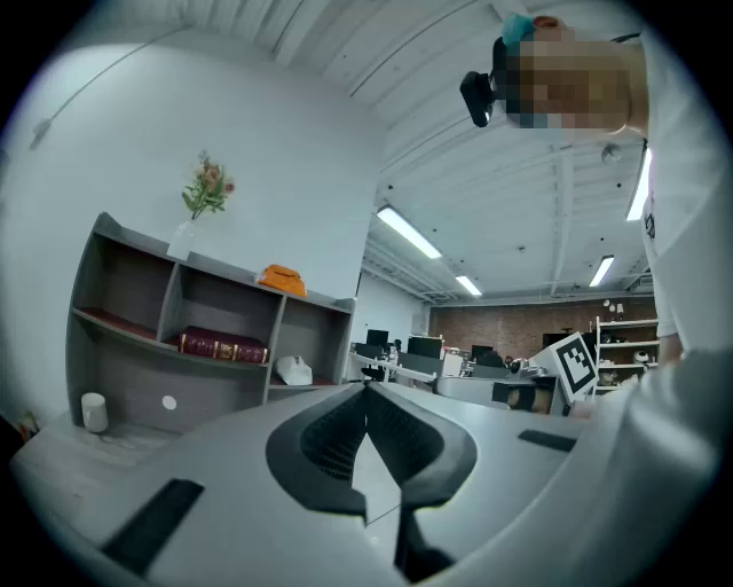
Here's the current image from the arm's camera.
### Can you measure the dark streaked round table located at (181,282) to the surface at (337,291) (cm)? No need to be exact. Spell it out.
Not found

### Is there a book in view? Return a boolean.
True

